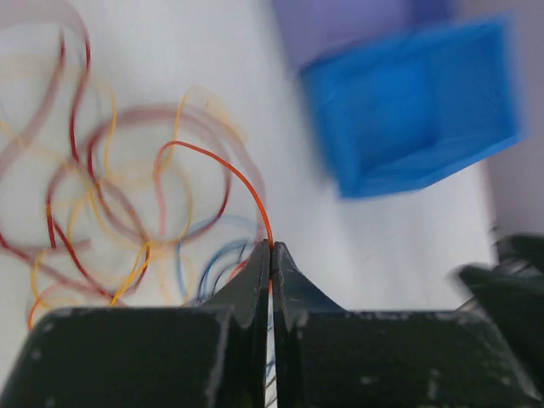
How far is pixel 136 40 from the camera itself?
1.045 ft

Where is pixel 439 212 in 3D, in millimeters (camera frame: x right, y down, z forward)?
(263, 9, 526)

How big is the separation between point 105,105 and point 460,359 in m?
0.35

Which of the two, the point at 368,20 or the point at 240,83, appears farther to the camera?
the point at 368,20

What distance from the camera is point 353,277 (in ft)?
1.48

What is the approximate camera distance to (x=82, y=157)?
0.30 m

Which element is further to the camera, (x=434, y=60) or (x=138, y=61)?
(x=434, y=60)

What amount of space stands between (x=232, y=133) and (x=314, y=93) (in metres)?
0.10

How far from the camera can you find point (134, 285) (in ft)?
1.07

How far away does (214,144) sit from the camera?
1.174ft

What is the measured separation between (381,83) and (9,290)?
47.8 centimetres

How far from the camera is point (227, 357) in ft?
0.12

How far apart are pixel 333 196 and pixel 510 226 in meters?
0.41

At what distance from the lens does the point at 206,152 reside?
0.35 meters

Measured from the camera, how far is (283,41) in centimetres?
38.3

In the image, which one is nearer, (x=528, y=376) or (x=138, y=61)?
(x=528, y=376)

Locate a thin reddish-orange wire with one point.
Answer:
(266, 222)

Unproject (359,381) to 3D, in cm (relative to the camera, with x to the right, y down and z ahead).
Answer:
(0.8, 1.6, 3.0)
